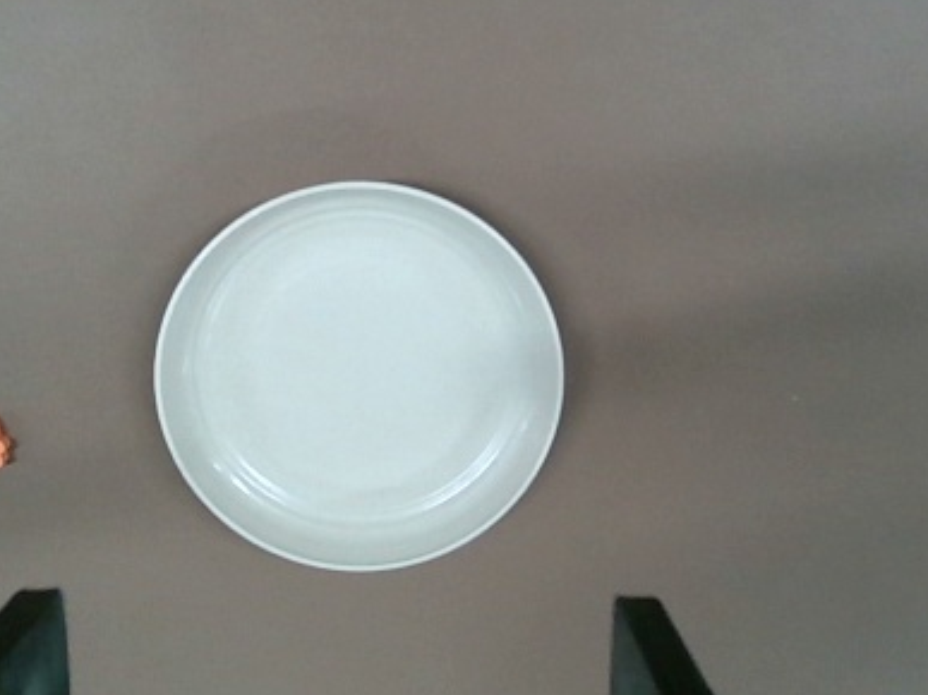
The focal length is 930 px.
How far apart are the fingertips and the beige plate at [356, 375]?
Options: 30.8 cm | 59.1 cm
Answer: 30.8 cm
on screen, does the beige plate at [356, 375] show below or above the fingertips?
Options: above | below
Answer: above
